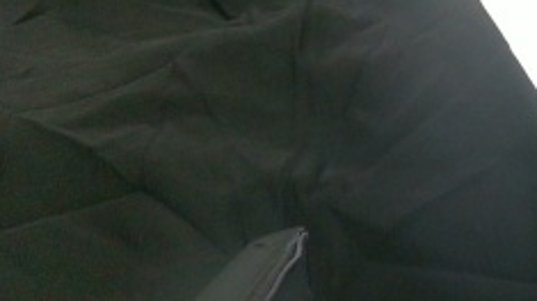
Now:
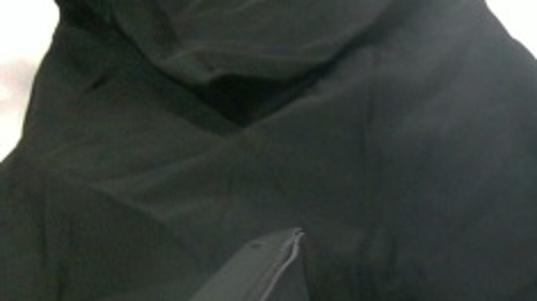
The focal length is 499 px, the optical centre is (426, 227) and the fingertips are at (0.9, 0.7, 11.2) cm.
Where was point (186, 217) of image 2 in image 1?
[115, 142]
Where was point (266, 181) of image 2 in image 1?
[197, 107]
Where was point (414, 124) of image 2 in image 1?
[347, 52]
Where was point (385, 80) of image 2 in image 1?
[318, 14]
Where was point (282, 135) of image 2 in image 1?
[214, 64]
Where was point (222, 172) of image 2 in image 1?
[153, 99]
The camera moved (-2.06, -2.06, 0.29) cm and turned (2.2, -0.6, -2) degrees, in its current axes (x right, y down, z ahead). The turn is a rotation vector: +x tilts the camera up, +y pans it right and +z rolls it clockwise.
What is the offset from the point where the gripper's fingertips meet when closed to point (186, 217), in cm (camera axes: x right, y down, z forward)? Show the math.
Match in image 1: (115, 142)
Lens distortion: small
Without the rotation = (115, 142) rotated by (-2.2, 0.6, 2) degrees = (127, 152)
Shift in y = 152 − 217 = -65 px
Pixels from centre = 152 − 227 = -75 px
Depth = (focal length × move down − pixels from centre × move ahead) / shift = (499 × (-2.06) − (-75) × 0.29) / (-65) = (-1027.94 − (-21.75)) / (-65) = -1006.19 / (-65) = 15.5 cm
Right of the camera = (x − centre x) × depth / focal length = (186 − 426) × 15.5 / 499 = -7.5 cm
Down from the camera = (y − centre y) × depth / focal length = (217 − 227) × 15.5 / 499 = -0.3 cm
From the fingertips = (right, down, depth) − fingertips = (-7.5, -0.3, 15.5) − (0.9, 0.7, 11.2) = (-8.4, -1.0, 4.3) cm
Is that point where the fingertips would close? no
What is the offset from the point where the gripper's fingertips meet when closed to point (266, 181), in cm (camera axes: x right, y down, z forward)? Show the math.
Match in image 1: (197, 107)
Lens distortion: small
Without the rotation = (197, 107) rotated by (-2.2, 0.6, 2) degrees = (209, 120)
Shift in y = 120 − 181 = -61 px
Pixels from centre = 120 − 227 = -107 px
Depth = (focal length × move down − pixels from centre × move ahead) / shift = (499 × (-2.06) − (-107) × 0.29) / (-61) = (-1027.94 − (-31.03)) / (-61) = -996.91 / (-61) = 16.3 cm
Right of the camera = (x − centre x) × depth / focal length = (266 − 426) × 16.3 / 499 = -5.2 cm
Down from the camera = (y − centre y) × depth / focal length = (181 − 227) × 16.3 / 499 = -1.5 cm
From the fingertips = (right, down, depth) − fingertips = (-5.2, -1.5, 16.3) − (0.9, 0.7, 11.2) = (-6.1, -2.2, 5.1) cm
Is that point where the fingertips would close? no
